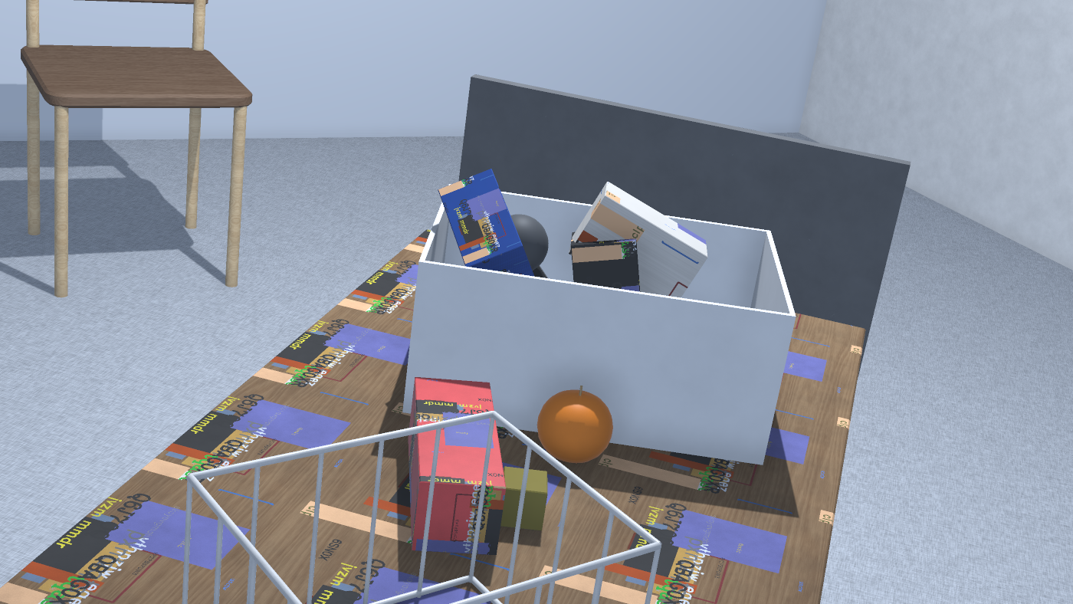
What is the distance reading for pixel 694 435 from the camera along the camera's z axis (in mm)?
1441

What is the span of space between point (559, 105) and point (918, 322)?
1876 mm

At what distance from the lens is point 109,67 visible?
311.3 centimetres

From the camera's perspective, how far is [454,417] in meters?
1.305

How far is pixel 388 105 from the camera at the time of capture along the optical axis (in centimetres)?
446.1

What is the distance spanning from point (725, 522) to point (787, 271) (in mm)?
755

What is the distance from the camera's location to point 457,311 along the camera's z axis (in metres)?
1.404

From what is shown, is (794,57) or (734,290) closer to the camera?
(734,290)

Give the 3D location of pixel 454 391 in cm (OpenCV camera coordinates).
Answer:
(-8.0, 8.7, 135.5)

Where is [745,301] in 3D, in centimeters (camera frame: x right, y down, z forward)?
(24.9, 0.0, 165.4)

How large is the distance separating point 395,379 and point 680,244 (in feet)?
1.125

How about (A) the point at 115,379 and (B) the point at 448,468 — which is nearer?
(B) the point at 448,468

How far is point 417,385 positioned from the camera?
1355 mm

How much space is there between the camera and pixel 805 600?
1226mm

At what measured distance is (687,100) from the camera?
498.1 centimetres

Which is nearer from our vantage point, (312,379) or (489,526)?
(489,526)

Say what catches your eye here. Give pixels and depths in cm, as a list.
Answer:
- cube (531,499): 126.0 cm

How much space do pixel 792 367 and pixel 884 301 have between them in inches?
83.19
